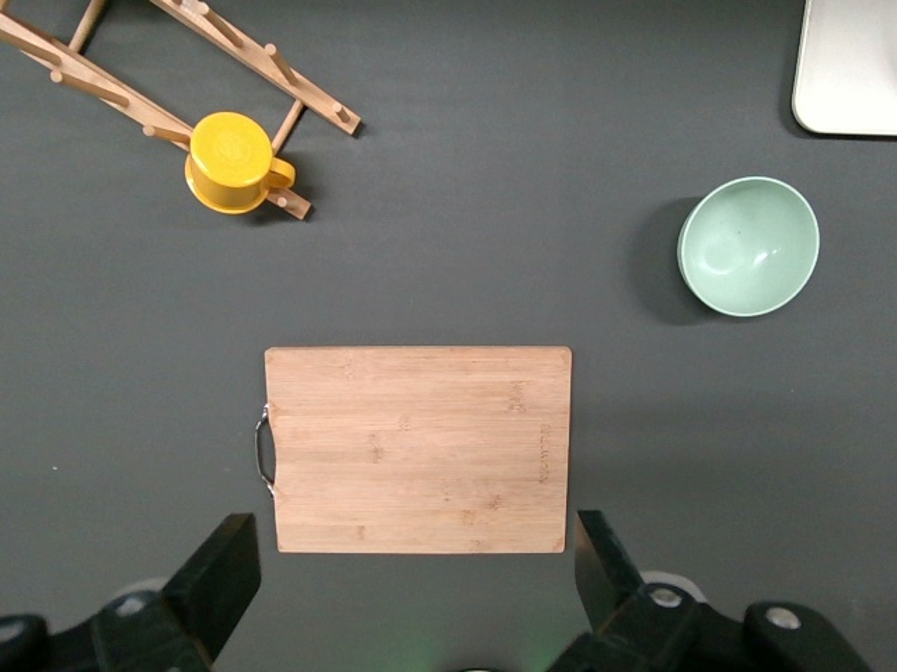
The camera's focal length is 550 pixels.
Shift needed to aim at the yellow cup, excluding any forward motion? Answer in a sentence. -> 7.1 inches to the left and 7.3 inches up should do it.
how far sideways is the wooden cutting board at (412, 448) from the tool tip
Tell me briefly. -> About 1.4 inches to the left, I think.
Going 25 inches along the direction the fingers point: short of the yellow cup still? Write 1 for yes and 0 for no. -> 0
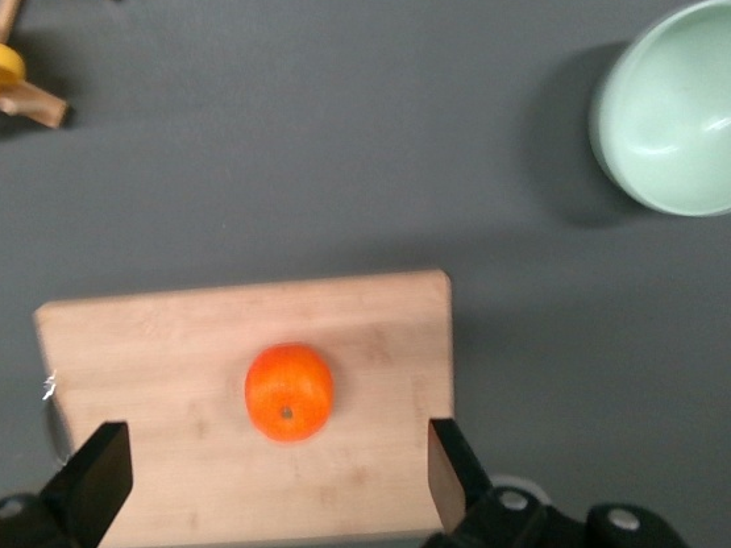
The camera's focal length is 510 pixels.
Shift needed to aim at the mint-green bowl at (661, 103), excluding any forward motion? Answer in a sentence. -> 10.4 inches to the right and 6.2 inches up should do it.
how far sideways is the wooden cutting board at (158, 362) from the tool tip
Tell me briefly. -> About 4.7 inches to the left, I think.
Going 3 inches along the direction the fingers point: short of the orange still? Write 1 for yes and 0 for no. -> 1
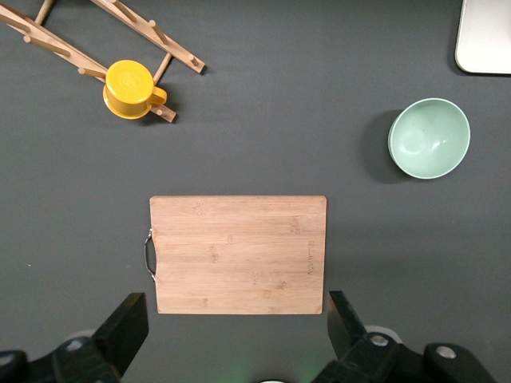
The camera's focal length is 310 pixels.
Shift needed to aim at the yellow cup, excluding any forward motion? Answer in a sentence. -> 7.1 inches to the left and 7.4 inches up should do it.
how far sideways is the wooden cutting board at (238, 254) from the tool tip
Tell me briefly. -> About 1.1 inches to the left, I think.
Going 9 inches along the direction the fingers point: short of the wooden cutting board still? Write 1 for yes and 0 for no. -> 1
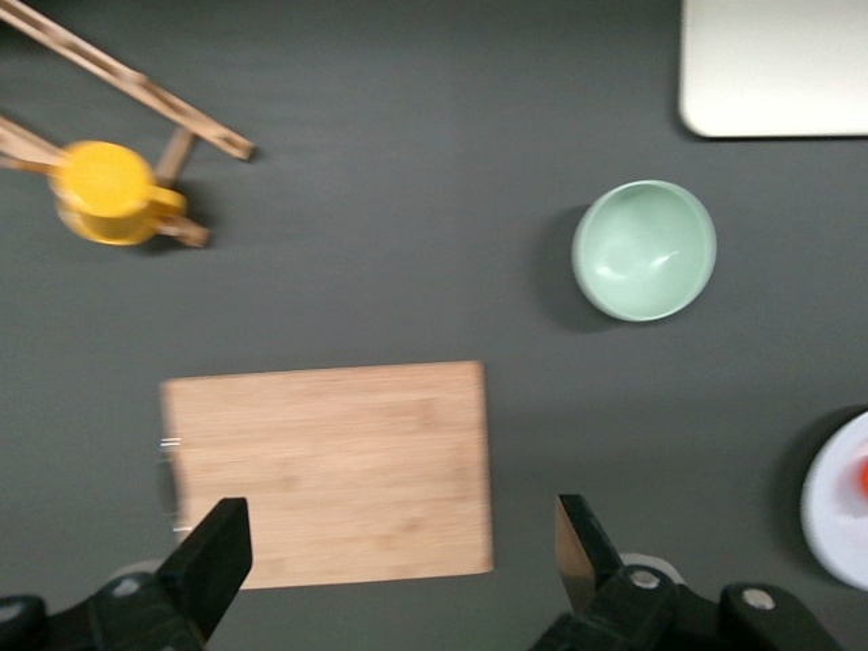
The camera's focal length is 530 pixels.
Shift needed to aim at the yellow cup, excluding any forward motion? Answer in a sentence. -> 10.5 inches to the left and 5.8 inches up should do it.
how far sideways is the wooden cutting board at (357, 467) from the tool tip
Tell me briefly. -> About 3.1 inches to the left, I think.
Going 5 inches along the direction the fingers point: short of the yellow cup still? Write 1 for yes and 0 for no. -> 1
